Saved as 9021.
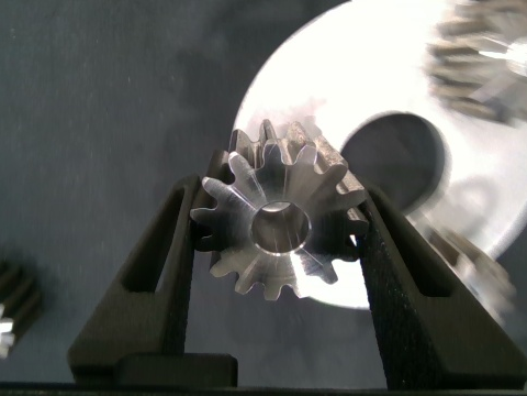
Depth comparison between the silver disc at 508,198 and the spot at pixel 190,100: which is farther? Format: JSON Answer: {"answer": "silver disc at 508,198"}
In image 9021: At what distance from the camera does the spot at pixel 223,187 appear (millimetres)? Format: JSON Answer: {"answer_mm": 98}
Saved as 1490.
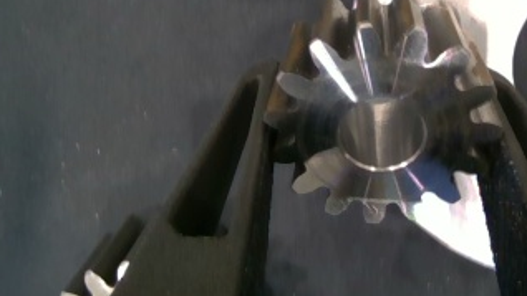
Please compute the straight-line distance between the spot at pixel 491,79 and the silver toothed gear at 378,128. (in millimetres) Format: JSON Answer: {"answer_mm": 23}
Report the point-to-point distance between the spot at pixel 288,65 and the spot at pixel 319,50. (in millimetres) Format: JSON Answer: {"answer_mm": 7}
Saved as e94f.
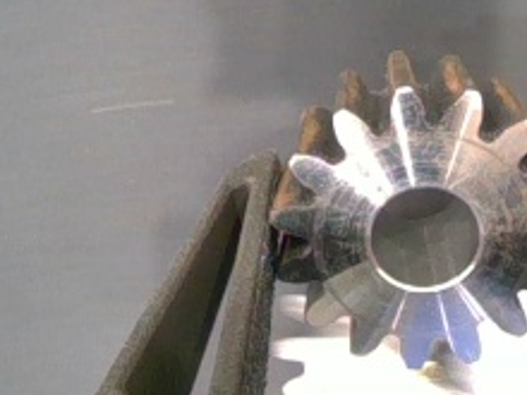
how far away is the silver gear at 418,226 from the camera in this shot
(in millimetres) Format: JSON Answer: {"answer_mm": 103}
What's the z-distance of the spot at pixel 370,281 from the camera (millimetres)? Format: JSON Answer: {"answer_mm": 106}
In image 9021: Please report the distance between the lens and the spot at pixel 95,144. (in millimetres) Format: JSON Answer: {"answer_mm": 155}
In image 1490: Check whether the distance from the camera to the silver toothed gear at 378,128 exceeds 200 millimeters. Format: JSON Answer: {"answer": false}
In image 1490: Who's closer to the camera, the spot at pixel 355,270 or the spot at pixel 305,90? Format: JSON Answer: {"answer": "spot at pixel 305,90"}
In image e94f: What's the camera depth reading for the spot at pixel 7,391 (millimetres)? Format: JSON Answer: {"answer_mm": 193}
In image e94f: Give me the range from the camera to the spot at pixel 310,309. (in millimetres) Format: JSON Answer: {"answer_mm": 111}
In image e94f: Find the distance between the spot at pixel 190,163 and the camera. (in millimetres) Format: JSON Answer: {"answer_mm": 175}
